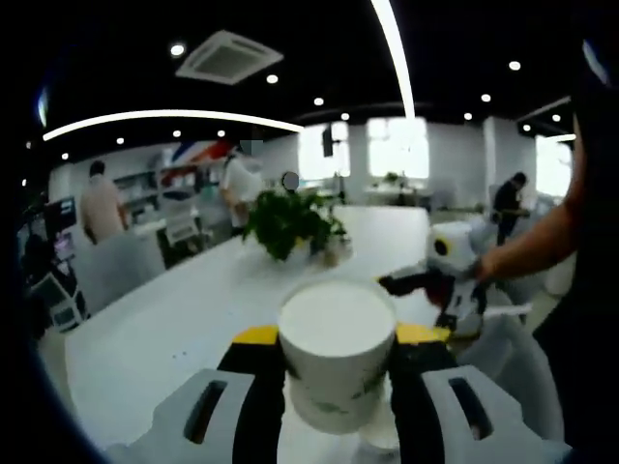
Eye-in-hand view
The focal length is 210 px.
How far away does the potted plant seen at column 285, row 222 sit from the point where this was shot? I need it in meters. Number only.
0.68
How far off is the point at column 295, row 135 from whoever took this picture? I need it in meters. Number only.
5.90
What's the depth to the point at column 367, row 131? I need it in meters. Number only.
5.06
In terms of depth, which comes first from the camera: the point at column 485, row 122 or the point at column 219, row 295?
point at column 219, row 295
